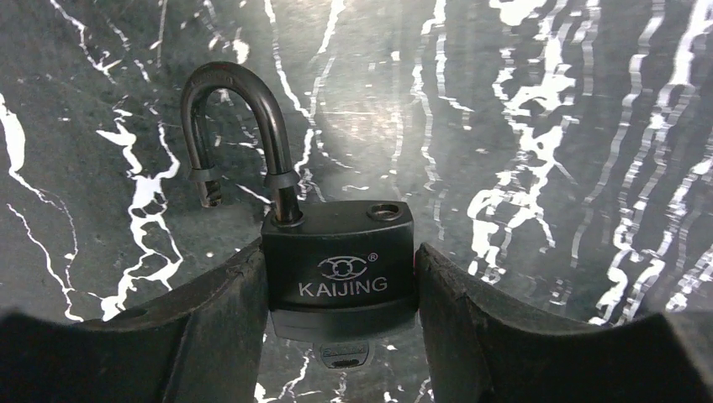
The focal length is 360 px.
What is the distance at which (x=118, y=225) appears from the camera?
167mm

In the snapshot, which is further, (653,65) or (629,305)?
(629,305)

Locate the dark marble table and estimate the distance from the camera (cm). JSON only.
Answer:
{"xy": [522, 127], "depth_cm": 21.0}

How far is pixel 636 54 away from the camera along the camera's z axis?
21.0 centimetres

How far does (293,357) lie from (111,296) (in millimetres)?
116

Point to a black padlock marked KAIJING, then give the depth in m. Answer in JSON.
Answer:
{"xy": [342, 277], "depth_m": 0.122}

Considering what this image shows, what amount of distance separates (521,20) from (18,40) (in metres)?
0.212

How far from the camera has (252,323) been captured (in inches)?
4.59

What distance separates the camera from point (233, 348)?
98 millimetres

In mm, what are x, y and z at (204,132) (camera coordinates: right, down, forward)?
(-49, -25, 123)

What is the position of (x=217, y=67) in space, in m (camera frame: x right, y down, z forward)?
(-0.041, -0.042, 0.111)

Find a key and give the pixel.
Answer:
(345, 354)

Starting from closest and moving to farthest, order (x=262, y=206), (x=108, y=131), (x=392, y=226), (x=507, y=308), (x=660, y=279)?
1. (x=507, y=308)
2. (x=392, y=226)
3. (x=108, y=131)
4. (x=262, y=206)
5. (x=660, y=279)

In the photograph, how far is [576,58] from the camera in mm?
199

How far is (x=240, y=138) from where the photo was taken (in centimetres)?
16.6

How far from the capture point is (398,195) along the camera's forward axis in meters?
0.206

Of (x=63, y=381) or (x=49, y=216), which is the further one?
(x=49, y=216)

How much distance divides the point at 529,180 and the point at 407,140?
95mm

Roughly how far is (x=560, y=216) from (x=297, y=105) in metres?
0.202

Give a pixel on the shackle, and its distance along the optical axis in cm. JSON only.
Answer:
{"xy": [271, 122], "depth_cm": 11.2}

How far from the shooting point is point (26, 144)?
0.142 m
